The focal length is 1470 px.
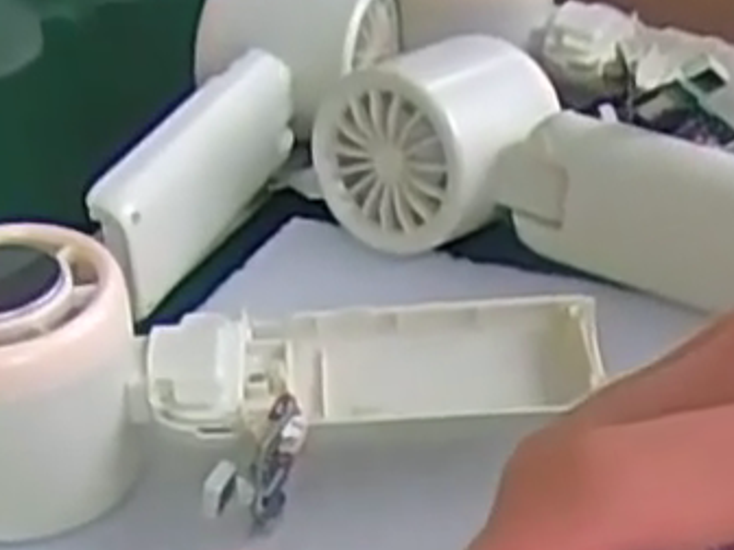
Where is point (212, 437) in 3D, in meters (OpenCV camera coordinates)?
(-0.034, 0.036, 0.330)

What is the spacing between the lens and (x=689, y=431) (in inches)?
8.16

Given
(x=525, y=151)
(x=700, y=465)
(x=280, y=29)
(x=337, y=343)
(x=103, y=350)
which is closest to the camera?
(x=700, y=465)

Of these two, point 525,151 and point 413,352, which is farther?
point 525,151

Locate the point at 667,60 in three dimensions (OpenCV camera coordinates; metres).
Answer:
(0.102, -0.073, 0.504)

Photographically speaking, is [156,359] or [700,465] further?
[156,359]

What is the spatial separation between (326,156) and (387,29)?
0.09m

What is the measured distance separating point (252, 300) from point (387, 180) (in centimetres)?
5.2

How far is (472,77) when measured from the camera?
0.43 m

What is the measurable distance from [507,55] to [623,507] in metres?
0.26

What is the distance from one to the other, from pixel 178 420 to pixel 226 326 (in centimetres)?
3.1

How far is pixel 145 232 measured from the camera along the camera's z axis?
0.39 m

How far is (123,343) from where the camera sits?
13.34 inches

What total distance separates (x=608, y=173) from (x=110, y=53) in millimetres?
381

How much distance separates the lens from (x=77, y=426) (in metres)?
0.33

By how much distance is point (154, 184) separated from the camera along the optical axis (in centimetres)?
39.0

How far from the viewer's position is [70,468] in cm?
33.5

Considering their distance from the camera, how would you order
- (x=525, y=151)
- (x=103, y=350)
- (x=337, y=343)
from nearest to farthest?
(x=103, y=350)
(x=337, y=343)
(x=525, y=151)

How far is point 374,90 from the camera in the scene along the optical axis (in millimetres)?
412

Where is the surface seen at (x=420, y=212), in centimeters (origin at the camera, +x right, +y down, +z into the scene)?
(1.5, -1.7, 41.1)

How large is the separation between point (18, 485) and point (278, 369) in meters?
0.07

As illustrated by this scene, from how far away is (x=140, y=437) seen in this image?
34.6 centimetres
